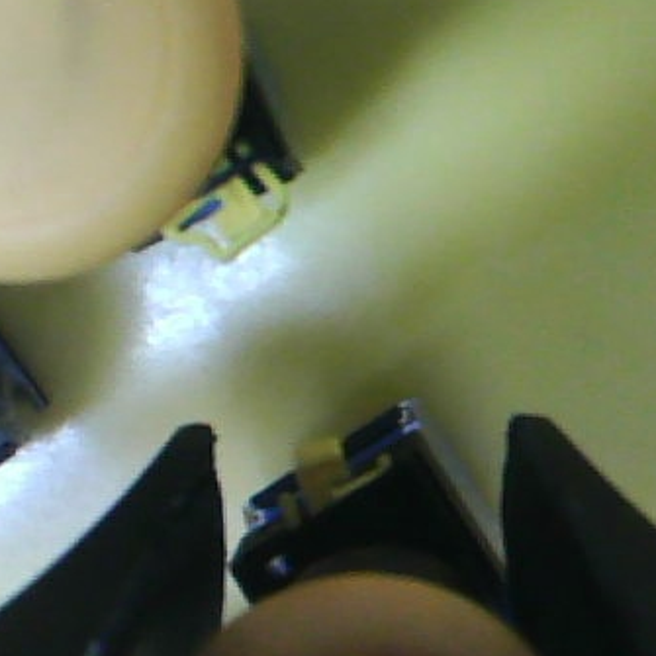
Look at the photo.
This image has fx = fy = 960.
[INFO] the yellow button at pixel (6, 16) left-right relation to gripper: left
